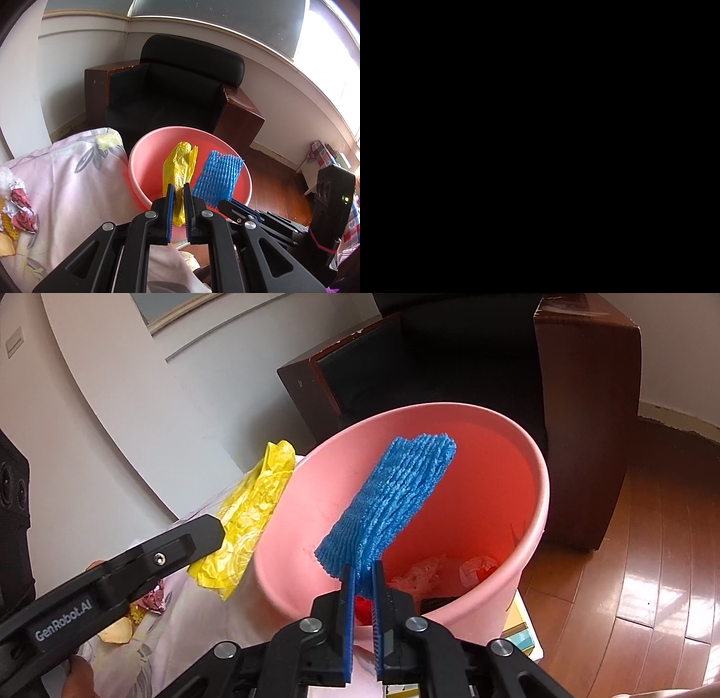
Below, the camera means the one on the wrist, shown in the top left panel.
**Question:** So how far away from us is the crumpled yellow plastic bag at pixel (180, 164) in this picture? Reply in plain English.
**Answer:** From the lens, the crumpled yellow plastic bag at pixel (180, 164) is about 14.5cm away.

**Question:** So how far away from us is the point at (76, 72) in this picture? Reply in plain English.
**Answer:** From the lens, the point at (76, 72) is about 70.8cm away.

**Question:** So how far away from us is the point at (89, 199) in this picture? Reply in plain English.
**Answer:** From the lens, the point at (89, 199) is about 17.1cm away.

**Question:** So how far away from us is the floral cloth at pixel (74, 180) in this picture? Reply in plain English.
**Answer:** From the lens, the floral cloth at pixel (74, 180) is about 17.9cm away.

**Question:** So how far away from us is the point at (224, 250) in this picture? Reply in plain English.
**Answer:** From the lens, the point at (224, 250) is about 4.9cm away.

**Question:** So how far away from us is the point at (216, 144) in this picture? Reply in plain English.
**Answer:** From the lens, the point at (216, 144) is about 31.2cm away.

